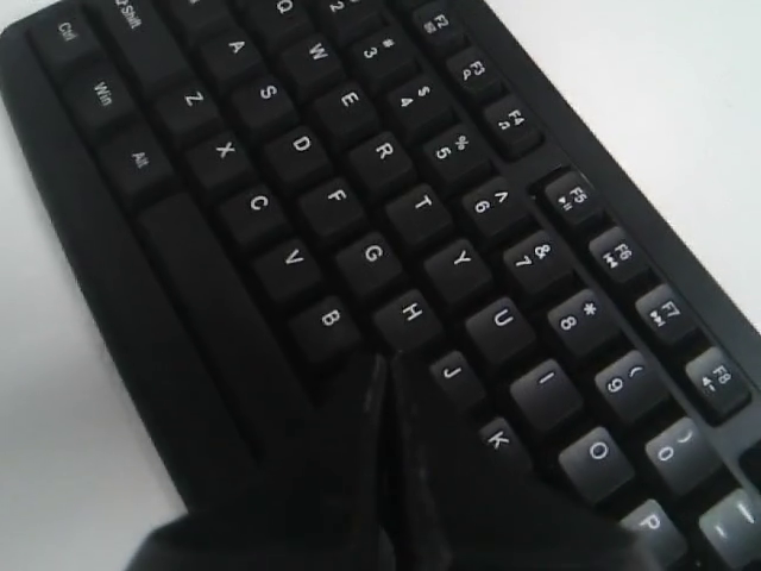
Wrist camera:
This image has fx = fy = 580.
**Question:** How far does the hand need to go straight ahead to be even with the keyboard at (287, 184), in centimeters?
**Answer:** 5.6 centimetres

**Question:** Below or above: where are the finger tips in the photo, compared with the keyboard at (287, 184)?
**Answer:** below

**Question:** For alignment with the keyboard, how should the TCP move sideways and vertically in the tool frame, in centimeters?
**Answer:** left by 2.6 centimetres and up by 3.8 centimetres

